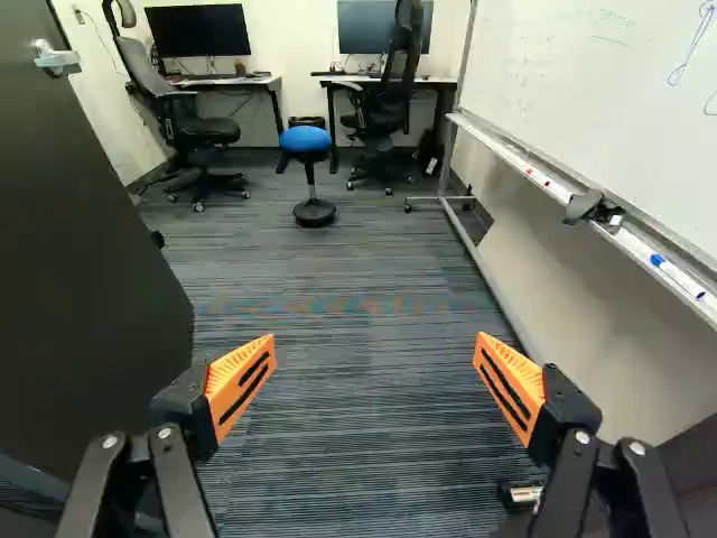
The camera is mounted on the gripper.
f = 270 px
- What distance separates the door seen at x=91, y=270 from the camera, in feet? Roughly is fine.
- approximately 2ft
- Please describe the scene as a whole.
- Two desks with monitors stand against the far wall, accompanied by dark office chairs and a stool with a round seat. A whiteboard with markers on its ledge is on the right, and a dark door is on the left. The two orange-tipped fingers of a gripper extend into the foreground.
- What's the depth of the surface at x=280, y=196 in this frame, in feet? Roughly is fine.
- approximately 8ft
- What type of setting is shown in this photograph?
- The setting is an indoor office with a carpeted floor.
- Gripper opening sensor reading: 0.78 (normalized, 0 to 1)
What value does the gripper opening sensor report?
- The gripper opening sensor reports a normalized value of 0.78.
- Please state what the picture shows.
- The picture shows an office with desks, monitors, chairs, a stool and a whiteboard, viewed from behind a gripper with orange fingertips.
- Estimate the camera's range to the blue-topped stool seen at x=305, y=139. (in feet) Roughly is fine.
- approximately 5ft
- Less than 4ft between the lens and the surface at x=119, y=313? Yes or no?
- yes
